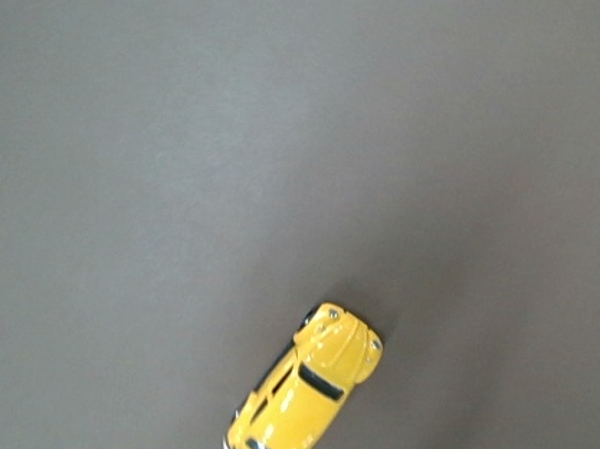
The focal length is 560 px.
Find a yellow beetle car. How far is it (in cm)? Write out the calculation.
Pixel: (333, 353)
Endpoints: (267, 370), (332, 418)
Apparent size = sqrt((332 - 267)^2 + (418 - 370)^2) = 81 px
True size: about 4.8 cm
Distance = focal length * true size / apparent size = 560 * 4.8 / 81 = 33.2 cm
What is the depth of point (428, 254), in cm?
34.2
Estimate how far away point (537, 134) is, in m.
0.342
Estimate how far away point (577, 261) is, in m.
0.358
